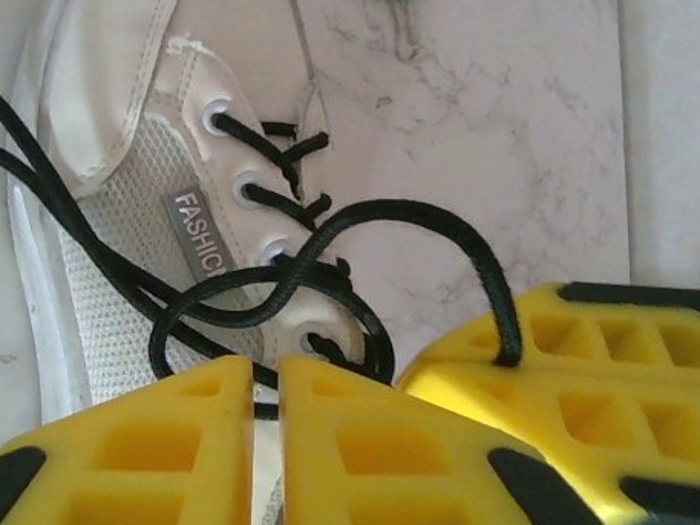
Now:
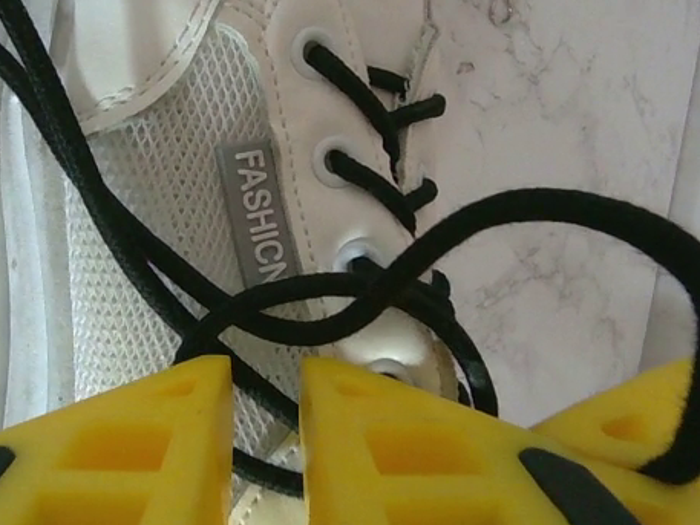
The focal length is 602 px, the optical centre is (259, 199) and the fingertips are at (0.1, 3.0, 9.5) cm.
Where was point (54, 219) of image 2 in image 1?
[56, 268]
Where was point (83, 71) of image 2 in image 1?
[65, 157]
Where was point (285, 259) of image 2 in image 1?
[225, 265]
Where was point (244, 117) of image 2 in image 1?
[177, 172]
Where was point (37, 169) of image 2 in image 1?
[39, 235]
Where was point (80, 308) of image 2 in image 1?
[84, 326]
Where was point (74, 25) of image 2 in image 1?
[52, 127]
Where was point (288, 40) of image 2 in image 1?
[199, 115]
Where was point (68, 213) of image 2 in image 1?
[65, 261]
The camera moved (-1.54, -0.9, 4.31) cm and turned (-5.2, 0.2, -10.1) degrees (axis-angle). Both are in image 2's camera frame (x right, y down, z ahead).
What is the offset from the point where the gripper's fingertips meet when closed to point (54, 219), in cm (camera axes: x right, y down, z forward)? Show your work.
In image 1: (56, 268)
Lens distortion: small
Corrected for the turn = (56, 268) rotated by (5.2, -0.2, 10.1) degrees = (50, 177)
Parallax in y = 177 - 219 = -42 px
Pixels from centre = 177 - 199 = -22 px
Depth = (focal length × move down - pixels from centre × move ahead) / parallax = (602 × (-0.9) - (-22) × 4.31) / (-42) = (-541.8 - (-94.82)) / (-42) = -446.98 / (-42) = 10.6 cm
Right of the camera = (x - centre x) × depth / focal length = (54 - 259) × 10.6 / 602 = -3.6 cm
Down from the camera = (y - centre y) × depth / focal length = (219 - 199) × 10.6 / 602 = 0.4 cm
From the fingertips = (right, down, depth) - fingertips = (-3.6, 0.4, 10.6) - (0.1, 3.0, 9.5) = (-3.7, -2.6, 1.1) cm
Between the fingers? no
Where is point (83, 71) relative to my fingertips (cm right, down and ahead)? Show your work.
In image 1: (65, 157)
Lens distortion: small, but the shift is too small to rely on once the turn is undone
Depth by eye ≈ 10.0 cm
Right of the camera = (x - centre x) × depth / focal length = (83 - 259) × 10.0 / 602 = -2.9 cm
Down from the camera = (y - centre y) × depth / focal length = (71 - 199) × 10.0 / 602 = -2.1 cm
From the fingertips = (right, down, depth) - fingertips = (-2.9, -2.1, 10.0) - (0.1, 3.0, 9.5) = (-3.0, -5.1, 0.5) cm
Between the fingers? no
